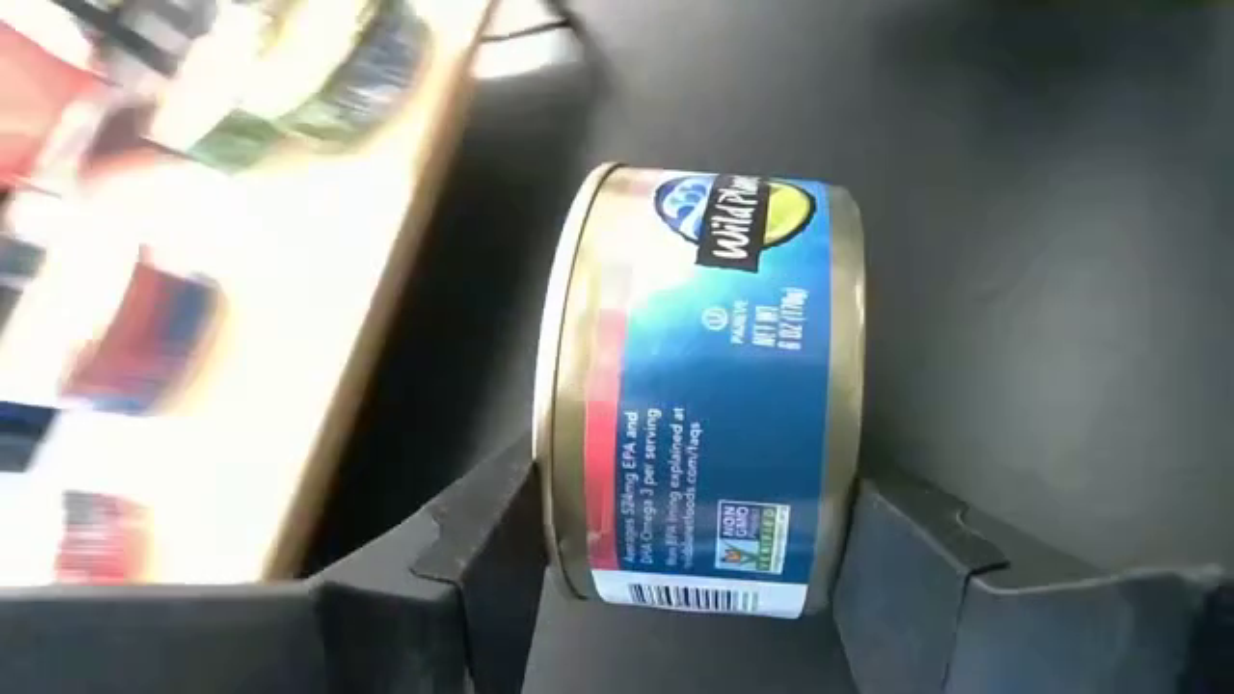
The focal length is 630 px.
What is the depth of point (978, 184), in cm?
17.4
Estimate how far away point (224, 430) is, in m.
0.238
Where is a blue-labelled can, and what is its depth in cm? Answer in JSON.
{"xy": [704, 388], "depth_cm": 8.1}
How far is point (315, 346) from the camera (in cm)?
23.1
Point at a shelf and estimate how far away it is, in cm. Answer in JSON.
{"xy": [234, 347], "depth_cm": 26.0}
